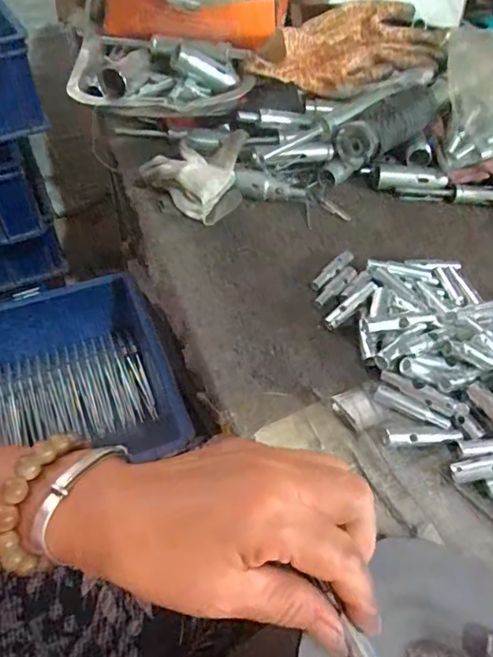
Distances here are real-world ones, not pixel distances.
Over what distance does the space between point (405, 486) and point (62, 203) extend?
112.2 cm

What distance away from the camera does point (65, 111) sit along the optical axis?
103.9 centimetres

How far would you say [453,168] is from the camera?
0.496 meters

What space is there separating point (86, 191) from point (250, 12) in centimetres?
79.7

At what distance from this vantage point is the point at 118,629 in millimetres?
369

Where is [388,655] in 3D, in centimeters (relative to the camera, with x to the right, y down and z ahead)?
(6.8, 15.6, 24.3)

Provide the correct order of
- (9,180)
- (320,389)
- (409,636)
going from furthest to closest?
1. (9,180)
2. (320,389)
3. (409,636)

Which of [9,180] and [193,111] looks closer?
[193,111]

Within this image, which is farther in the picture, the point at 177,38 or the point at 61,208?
the point at 61,208

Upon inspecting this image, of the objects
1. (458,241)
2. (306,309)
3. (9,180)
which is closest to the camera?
(306,309)

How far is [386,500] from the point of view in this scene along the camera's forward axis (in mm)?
300

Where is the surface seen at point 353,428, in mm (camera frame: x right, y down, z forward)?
(70, 65, 330)

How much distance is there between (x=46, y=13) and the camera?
913 millimetres

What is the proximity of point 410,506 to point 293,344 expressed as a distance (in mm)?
137

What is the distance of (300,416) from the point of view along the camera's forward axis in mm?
332

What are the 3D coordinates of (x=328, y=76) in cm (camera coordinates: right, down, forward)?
(8.6, -26.6, 52.5)

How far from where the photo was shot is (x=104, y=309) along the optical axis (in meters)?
0.659

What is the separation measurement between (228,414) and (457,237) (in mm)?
289

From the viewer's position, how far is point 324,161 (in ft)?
1.619

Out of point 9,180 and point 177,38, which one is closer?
point 177,38

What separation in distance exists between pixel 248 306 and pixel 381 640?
23.8 cm

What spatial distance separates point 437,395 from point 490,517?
0.256 feet

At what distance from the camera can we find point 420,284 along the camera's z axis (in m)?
0.410
